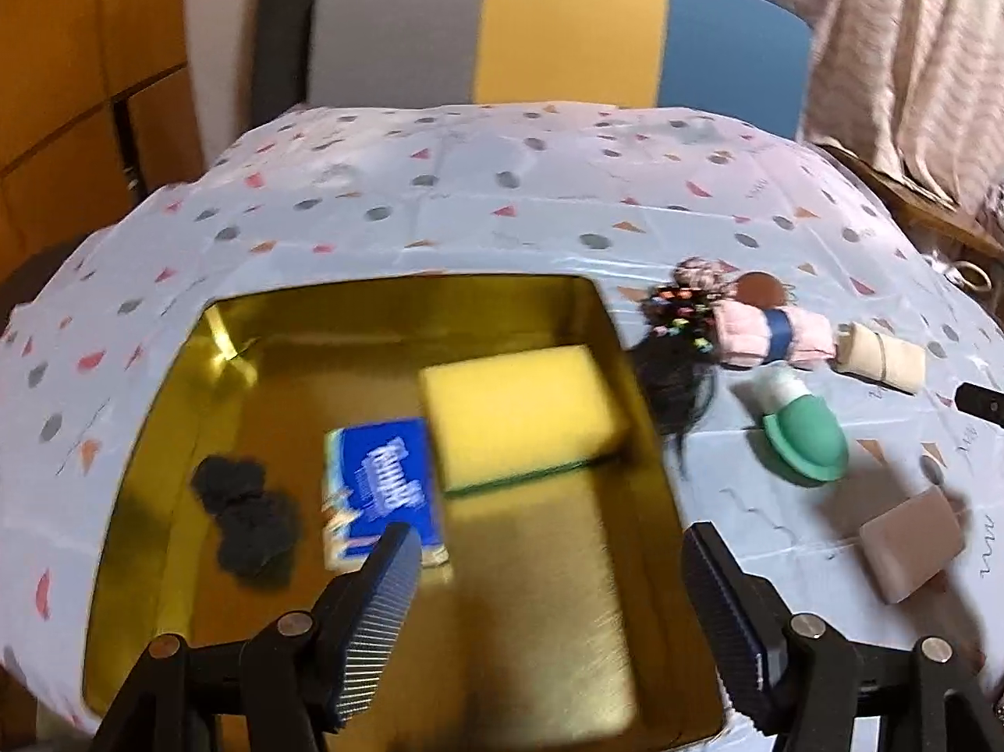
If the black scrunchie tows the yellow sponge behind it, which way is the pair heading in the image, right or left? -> left
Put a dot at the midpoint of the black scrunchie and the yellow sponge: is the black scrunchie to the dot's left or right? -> left
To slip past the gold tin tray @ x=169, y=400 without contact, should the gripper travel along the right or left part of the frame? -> right
